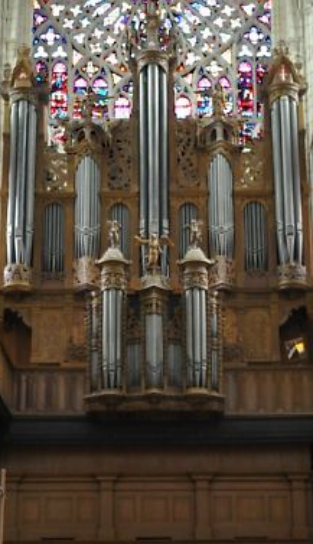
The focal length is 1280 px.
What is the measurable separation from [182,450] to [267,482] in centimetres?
169

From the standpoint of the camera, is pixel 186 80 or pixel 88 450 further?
pixel 186 80

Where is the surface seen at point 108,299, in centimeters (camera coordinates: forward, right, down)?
(2348, -88, 50)

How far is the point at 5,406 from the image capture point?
22748mm

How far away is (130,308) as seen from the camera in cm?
2381

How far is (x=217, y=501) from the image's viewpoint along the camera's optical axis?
23702 millimetres

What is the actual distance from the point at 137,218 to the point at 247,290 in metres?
2.71

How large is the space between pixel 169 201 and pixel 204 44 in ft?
16.6

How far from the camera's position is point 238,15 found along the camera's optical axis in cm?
2988

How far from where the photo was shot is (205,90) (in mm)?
28957

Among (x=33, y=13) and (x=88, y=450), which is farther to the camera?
(x=33, y=13)

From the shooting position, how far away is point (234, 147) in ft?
88.3

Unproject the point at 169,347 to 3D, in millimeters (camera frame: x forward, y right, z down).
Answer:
(23338, 237, 1371)

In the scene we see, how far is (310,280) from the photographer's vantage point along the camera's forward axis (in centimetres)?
2579

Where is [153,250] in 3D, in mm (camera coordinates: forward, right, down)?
(24675, -56, -418)

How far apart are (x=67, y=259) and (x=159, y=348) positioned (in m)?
3.91

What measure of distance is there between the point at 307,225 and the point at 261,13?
6135 millimetres

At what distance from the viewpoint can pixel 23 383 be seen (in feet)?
78.5

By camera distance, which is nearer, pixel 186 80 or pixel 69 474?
pixel 69 474

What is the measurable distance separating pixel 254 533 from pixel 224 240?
6063 mm

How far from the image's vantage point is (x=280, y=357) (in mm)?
25321
